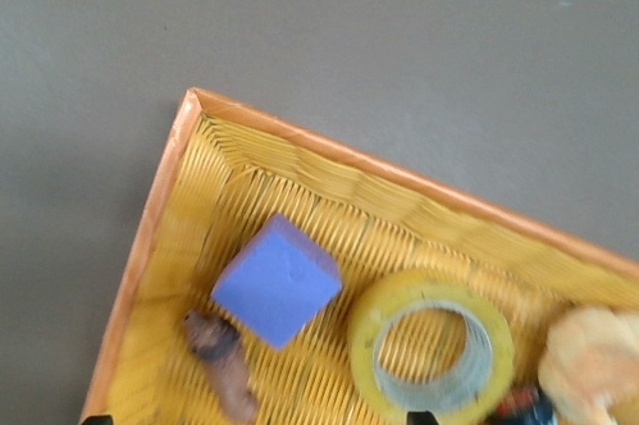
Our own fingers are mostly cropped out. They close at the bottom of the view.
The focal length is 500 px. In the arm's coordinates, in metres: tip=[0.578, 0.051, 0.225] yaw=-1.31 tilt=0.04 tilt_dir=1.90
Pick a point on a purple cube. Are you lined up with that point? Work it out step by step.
Purple cube: pixel (282, 279)
Going straight down, the gripper lands at: (285, 304)
Gap right in the image: about -0.002 m
Gap up in the image: about 0.016 m
Image right, in the arm's axes = (cos(yaw), sin(yaw)) = (cos(-1.31), sin(-1.31)) = (0.258, -0.966)
Image up, in the arm's axes = (-sin(yaw), cos(yaw)) = (0.966, 0.258)
Move = gap right * image right + gap up * image up = -0.002 * (0.258, -0.966) + 0.016 * (0.966, 0.258) = (0.015, 0.006) m
Target = tip + move = (0.578, 0.051) + (0.015, 0.006) = (0.593, 0.057) m
Length of the move = sqrt(0.015^2 + 0.006^2) = 0.016 m
Lined up (within 0.02 m)? 0.016 < 0.02, so yes
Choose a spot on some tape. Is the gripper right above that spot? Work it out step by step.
Tape: pixel (466, 392)
Going straight down, the gripper lands at: (285, 304)
Gap right in the image: about 0.128 m
Gap up in the image: about -0.075 m
Image right, in the arm's axes = (cos(yaw), sin(yaw)) = (cos(-1.31), sin(-1.31)) = (0.258, -0.966)
Image up, in the arm's axes = (-sin(yaw), cos(yaw)) = (0.966, 0.258)
Move = gap right * image right + gap up * image up = 0.128 * (0.258, -0.966) + (-0.075) * (0.966, 0.258) = (-0.039, -0.143) m
Target = tip + move = (0.578, 0.051) + (-0.039, -0.143) = (0.539, -0.092) m
Length of the move = sqrt((-0.039)^2 + (-0.143)^2) = 0.148 m
Lined up (within 0.02 m)? 0.148 >= 0.02, so no
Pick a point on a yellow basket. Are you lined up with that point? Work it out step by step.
Yellow basket: pixel (236, 167)
Going straight down, the gripper lands at: (285, 304)
Gap right in the image: about -0.036 m
Gap up in the image: about 0.089 m
Image right, in the arm's axes = (cos(yaw), sin(yaw)) = (cos(-1.31), sin(-1.31)) = (0.258, -0.966)
Image up, in the arm's axes = (-sin(yaw), cos(yaw)) = (0.966, 0.258)
Move = gap right * image right + gap up * image up = -0.036 * (0.258, -0.966) + 0.089 * (0.966, 0.258) = (0.077, 0.058) m
Target = tip + move = (0.578, 0.051) + (0.077, 0.058) = (0.655, 0.109) m
Length of the move = sqrt(0.077^2 + 0.058^2) = 0.096 m
Lined up (within 0.02 m)? 0.096 >= 0.02, so no
